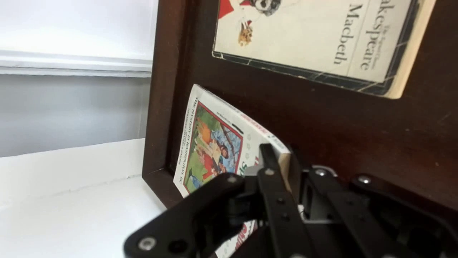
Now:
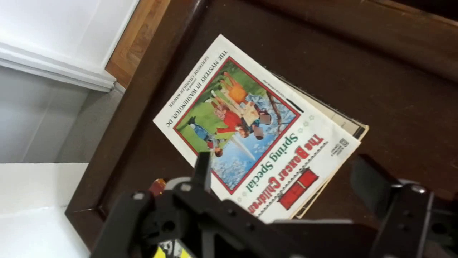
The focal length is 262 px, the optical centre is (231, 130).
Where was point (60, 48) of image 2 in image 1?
[134, 47]
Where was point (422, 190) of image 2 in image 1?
on the gripper
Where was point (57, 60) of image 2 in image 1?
[134, 59]
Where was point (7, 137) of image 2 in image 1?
[119, 136]
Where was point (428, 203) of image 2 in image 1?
on the gripper
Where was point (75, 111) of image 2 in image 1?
hidden
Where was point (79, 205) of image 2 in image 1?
[150, 167]
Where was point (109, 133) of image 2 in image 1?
[153, 88]
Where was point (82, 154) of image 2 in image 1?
hidden
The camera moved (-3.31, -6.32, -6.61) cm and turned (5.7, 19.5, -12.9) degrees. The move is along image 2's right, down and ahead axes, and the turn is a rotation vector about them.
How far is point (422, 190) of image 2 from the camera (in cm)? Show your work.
In image 1: it moves with the camera, so can't triangulate
Depth ≈ 11.3 cm
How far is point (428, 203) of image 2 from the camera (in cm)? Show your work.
In image 1: it moves with the camera, so can't triangulate
Depth ≈ 10.3 cm
